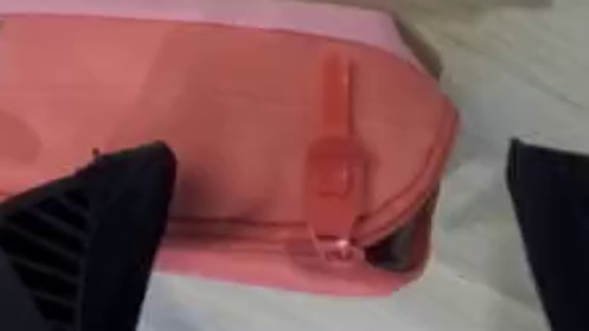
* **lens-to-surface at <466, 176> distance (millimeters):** 292
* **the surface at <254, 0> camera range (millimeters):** 256
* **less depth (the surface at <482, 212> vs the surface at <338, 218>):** surface at <338, 218>
